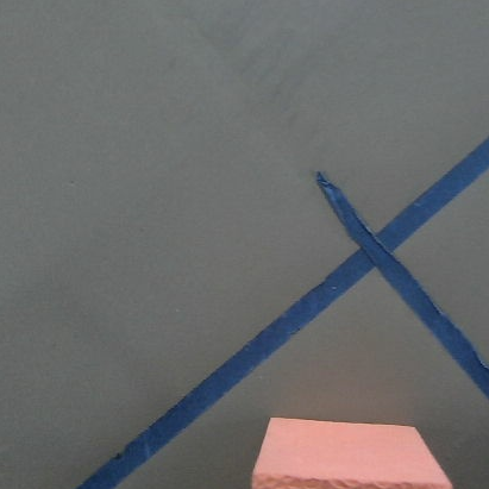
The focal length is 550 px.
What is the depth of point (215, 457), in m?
0.22
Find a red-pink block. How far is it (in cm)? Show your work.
Position in the image: (317, 465)
Edge pixels: (256, 465), (438, 465)
Apparent span = 438 - 256 = 182 px
Real span ~ 5.9 cm
Distance from the camera = focal length * real span / apparent span = 550 * 5.9 / 182 = 17.8 cm
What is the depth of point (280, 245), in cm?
22.9
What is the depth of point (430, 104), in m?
0.23
